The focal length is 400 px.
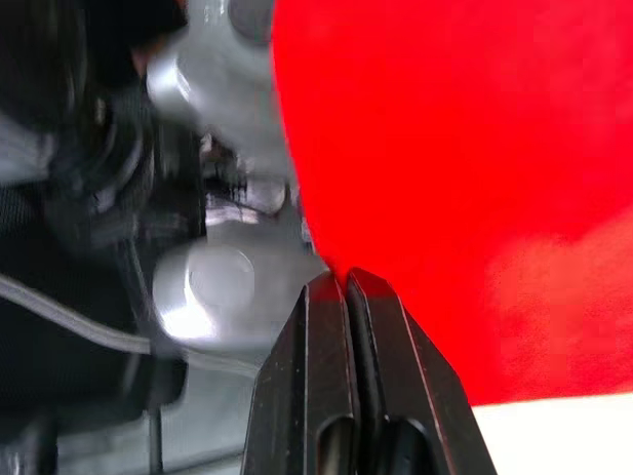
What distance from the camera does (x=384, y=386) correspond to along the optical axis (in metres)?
0.06

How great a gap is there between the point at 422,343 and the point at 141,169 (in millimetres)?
263

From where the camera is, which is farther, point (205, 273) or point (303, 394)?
point (205, 273)

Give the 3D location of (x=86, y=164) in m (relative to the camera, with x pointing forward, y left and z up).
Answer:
(0.243, 0.140, 0.044)

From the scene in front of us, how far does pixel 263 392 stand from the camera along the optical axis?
62 mm

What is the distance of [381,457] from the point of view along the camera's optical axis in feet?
0.19

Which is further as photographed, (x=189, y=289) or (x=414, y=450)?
(x=189, y=289)

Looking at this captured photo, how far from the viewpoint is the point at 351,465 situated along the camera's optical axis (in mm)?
59

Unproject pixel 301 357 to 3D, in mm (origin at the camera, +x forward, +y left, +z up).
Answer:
(65, 2, -19)

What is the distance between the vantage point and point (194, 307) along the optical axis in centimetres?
28.7

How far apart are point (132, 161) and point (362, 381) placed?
259 mm

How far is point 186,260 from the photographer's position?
0.951 ft

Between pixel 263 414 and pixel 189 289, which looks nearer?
pixel 263 414

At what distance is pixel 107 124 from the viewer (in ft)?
0.82

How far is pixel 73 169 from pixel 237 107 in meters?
0.18

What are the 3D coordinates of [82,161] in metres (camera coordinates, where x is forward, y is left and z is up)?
(0.238, 0.139, 0.045)

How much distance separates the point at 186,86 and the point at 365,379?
349 mm

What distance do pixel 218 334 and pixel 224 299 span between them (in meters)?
0.03

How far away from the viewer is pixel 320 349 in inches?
2.59

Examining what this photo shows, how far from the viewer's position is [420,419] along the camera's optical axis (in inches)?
2.25
